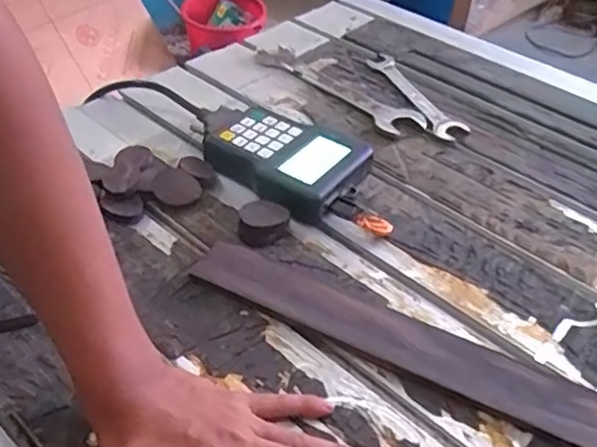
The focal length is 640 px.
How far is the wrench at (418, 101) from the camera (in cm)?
76.3
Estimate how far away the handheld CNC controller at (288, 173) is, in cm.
63.6
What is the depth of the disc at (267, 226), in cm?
56.6
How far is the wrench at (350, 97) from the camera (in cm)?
77.0
